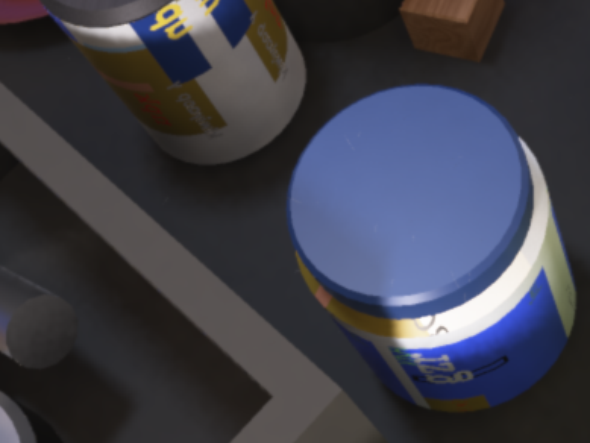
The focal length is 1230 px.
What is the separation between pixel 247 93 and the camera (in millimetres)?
490

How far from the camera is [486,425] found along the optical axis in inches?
17.28

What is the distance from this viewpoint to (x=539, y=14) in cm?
51.0

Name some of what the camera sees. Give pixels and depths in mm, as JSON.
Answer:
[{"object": "block", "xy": [452, 6], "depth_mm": 489}, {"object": "jar", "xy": [434, 246], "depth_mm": 365}]

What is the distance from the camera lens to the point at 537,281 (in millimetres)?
384

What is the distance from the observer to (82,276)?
52.0 centimetres

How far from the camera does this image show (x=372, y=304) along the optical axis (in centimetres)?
36.6

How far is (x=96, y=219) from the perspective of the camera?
0.38 meters

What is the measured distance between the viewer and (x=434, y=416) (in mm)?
447
